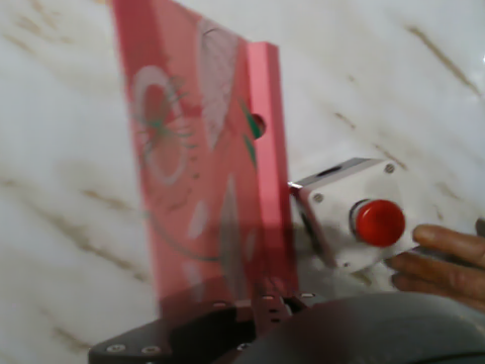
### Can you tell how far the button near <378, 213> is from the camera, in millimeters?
325 mm

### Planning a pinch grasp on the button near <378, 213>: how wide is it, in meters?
0.035 m

